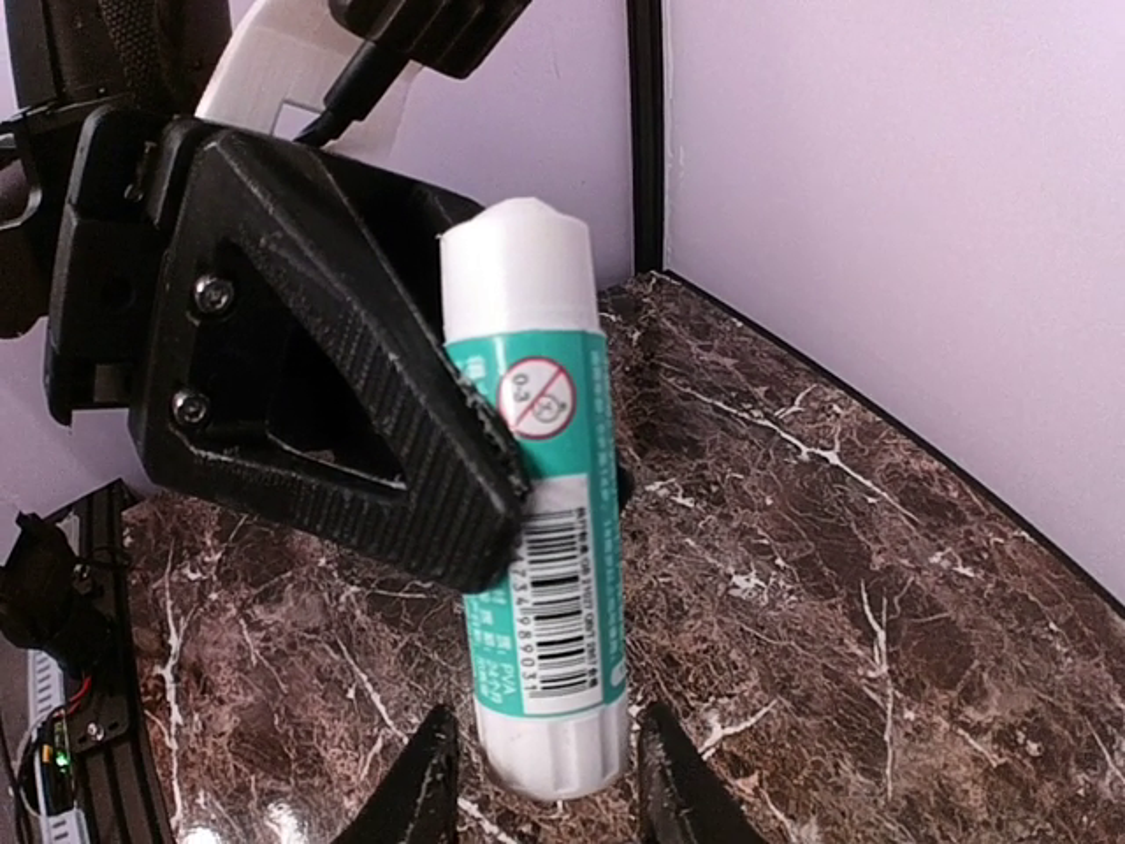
Hey, how wide's the small round white cap near [517, 264]? Roughly is fine. Spell it out. Twenty millimetres.
Calculate the distance from the glue stick near [524, 338] to the small round white cap near [517, 264]. Roughly is fine. Spell it out. Ten millimetres.
